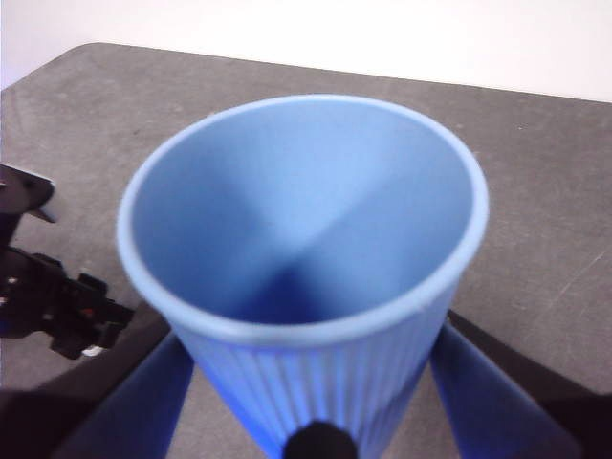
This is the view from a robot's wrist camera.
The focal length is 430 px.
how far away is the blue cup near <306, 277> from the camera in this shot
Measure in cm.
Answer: 14.8 centimeters
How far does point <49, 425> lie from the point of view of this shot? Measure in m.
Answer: 0.062 meters
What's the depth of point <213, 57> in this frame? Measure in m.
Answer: 0.877 meters
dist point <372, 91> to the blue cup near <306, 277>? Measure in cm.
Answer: 66.4 centimeters
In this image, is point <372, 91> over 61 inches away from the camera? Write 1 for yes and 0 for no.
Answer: 0
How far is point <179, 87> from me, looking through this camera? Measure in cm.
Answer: 79.3 centimeters
